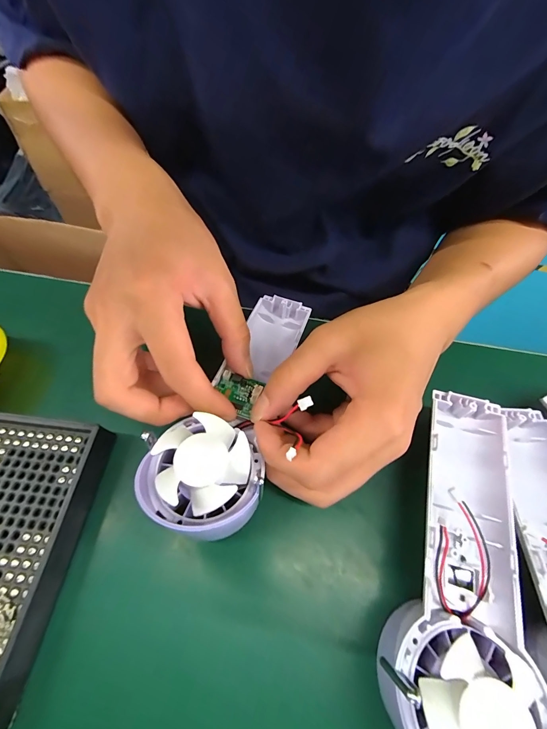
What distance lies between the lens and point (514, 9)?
0.472 feet

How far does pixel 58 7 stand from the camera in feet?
0.614

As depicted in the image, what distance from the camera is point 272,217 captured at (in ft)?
0.982

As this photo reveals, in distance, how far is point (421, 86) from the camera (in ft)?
0.555

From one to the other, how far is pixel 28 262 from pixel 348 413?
932 mm

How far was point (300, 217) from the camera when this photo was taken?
0.974ft

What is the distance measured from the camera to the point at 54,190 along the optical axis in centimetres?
89.4

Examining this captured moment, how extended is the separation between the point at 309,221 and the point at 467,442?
0.759 ft

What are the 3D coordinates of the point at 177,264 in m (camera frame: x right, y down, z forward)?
(-0.051, -0.053, 0.167)

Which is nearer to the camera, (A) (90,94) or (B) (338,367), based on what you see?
(B) (338,367)

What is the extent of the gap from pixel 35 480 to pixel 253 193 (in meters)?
0.280

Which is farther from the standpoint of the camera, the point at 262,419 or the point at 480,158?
the point at 480,158

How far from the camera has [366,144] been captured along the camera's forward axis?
0.196m

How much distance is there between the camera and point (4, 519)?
0.170m

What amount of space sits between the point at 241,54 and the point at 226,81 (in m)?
0.023

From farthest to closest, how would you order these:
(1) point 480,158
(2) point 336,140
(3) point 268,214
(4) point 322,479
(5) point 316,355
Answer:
(3) point 268,214 > (1) point 480,158 > (2) point 336,140 > (5) point 316,355 > (4) point 322,479

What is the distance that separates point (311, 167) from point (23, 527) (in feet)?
0.973

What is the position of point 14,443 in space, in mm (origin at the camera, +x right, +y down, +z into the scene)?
(-158, 48, 189)

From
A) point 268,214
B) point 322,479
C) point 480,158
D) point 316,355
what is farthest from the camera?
point 268,214

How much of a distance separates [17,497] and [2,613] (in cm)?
5.3

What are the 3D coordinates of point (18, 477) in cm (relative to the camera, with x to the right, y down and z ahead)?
(-14.9, 6.6, 18.1)

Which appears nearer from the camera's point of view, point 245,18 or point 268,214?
point 245,18

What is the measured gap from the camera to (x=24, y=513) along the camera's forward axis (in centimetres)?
17.1
